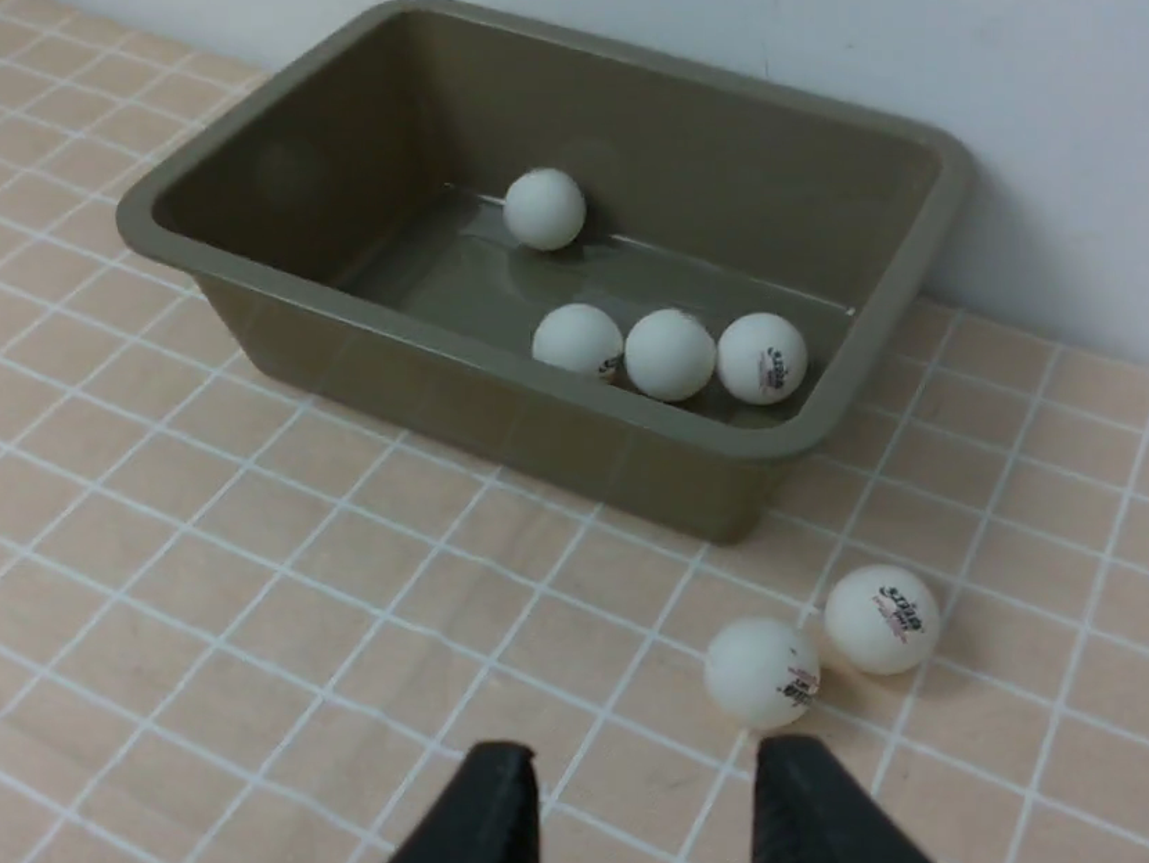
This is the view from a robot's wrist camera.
The width across the ball @ column 881, row 611 works out to 1.4 inches.
Of the box @ column 777, row 196 and the ball @ column 881, row 611, the shallower in depth is the ball.
